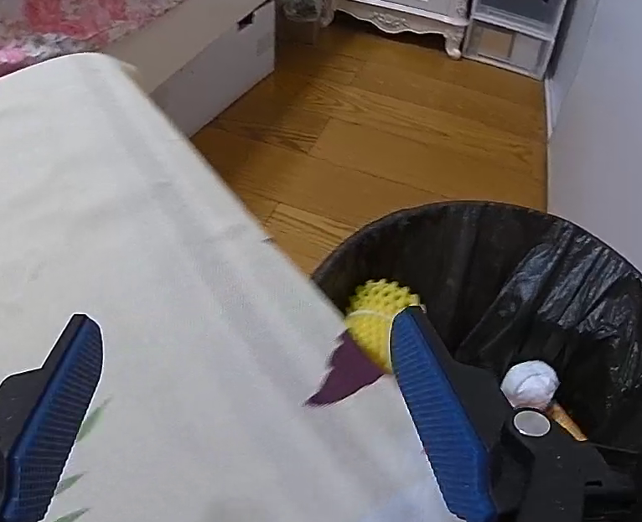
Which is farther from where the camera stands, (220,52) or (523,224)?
(220,52)

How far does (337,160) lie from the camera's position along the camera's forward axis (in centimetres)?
127.2

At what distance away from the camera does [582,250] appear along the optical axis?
34.9 centimetres

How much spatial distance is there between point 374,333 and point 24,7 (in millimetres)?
647

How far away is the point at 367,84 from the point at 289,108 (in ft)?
0.959

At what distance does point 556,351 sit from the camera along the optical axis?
348 mm

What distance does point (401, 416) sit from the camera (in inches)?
7.17

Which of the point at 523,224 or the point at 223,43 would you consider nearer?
the point at 523,224

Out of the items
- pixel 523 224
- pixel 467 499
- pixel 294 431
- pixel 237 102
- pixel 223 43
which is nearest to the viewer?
pixel 467 499

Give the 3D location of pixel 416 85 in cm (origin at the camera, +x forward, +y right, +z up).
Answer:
(154.7, 31.3, 54.5)

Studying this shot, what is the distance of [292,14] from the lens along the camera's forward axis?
1529 mm

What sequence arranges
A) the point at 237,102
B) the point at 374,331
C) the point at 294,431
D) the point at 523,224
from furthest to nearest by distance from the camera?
the point at 237,102 → the point at 523,224 → the point at 374,331 → the point at 294,431

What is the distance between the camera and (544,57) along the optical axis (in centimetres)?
160.5

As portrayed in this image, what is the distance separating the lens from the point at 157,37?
0.909 m

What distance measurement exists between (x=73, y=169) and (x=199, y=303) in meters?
0.115

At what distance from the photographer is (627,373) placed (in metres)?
0.311

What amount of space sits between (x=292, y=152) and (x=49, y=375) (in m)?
1.228

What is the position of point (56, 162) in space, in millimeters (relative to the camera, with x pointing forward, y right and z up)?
(253, -145, 52)

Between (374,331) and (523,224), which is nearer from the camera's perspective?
(374,331)

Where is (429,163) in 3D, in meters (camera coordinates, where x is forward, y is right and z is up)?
(1.300, 0.285, 0.245)

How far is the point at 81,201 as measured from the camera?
23.6 cm

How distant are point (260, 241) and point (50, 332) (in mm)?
100

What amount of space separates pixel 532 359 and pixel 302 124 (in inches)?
43.83
